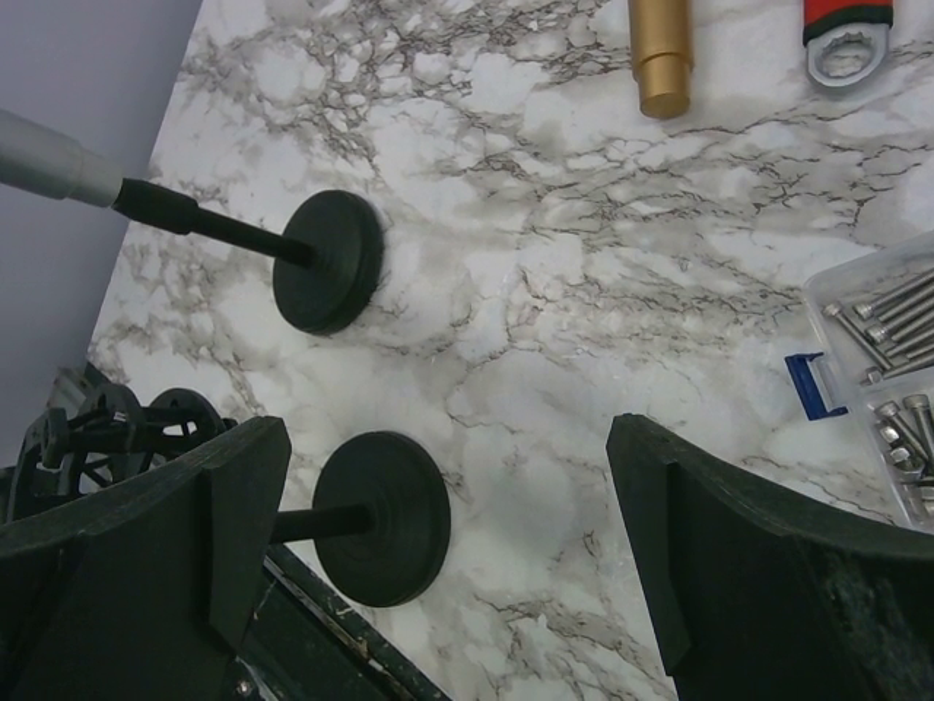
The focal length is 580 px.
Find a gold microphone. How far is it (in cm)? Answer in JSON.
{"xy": [660, 22], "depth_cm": 28.7}
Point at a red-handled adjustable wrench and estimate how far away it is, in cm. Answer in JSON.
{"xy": [835, 22], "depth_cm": 25.5}
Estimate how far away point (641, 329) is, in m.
0.30
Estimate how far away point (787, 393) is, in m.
0.26
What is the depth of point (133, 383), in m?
0.59
